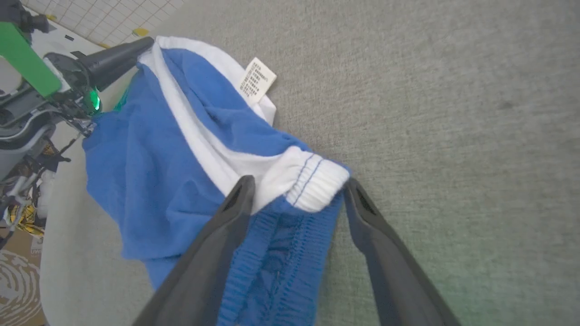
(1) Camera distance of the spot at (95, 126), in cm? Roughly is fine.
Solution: Estimated at 23 centimeters.
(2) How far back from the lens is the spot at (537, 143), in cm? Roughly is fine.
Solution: Looks like 8 centimeters.
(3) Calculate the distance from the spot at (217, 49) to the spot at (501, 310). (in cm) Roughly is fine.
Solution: Approximately 23 centimeters.
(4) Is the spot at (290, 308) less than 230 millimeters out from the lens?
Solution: Yes
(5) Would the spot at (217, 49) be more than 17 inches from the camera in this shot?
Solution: No
